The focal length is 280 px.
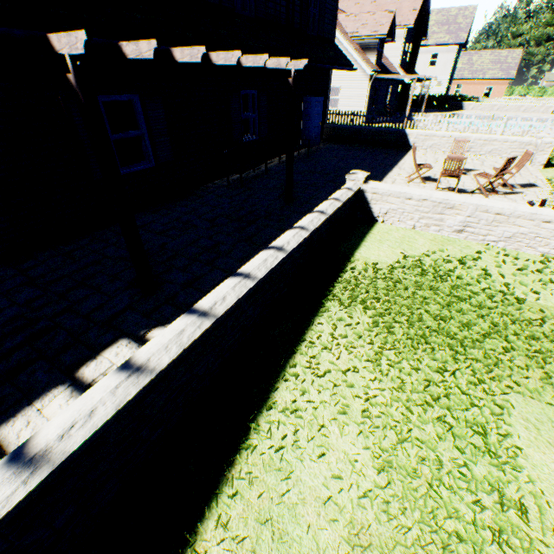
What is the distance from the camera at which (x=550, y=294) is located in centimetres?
459

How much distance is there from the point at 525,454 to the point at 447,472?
0.87 meters

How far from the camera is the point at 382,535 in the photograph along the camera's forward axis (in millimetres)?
2336

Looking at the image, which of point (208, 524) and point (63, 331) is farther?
point (63, 331)

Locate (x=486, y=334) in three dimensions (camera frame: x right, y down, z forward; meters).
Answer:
(2.97, 0.82, 3.92)

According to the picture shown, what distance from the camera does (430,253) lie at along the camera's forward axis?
571 cm

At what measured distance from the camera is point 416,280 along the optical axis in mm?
4871

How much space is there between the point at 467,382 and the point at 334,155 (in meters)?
11.9

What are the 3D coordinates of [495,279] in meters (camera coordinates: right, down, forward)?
(3.92, 0.04, 4.96)

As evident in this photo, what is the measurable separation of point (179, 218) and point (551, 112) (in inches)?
1683

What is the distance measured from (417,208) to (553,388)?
13.8 feet

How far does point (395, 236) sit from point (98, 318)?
596 centimetres

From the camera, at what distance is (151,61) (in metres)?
3.45

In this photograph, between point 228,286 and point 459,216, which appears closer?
point 228,286

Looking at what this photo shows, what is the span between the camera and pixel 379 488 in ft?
8.36

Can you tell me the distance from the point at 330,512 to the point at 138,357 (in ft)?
7.14

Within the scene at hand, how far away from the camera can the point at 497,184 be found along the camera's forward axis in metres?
9.34

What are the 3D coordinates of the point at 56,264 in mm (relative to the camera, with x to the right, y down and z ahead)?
(-4138, -236, 5203)

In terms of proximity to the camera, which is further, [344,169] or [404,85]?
[404,85]

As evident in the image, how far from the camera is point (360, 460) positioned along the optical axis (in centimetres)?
276

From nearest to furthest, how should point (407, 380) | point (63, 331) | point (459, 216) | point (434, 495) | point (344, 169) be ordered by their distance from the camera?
point (434, 495) < point (407, 380) < point (63, 331) < point (459, 216) < point (344, 169)

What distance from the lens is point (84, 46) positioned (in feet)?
8.61

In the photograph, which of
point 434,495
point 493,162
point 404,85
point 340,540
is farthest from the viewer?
point 404,85
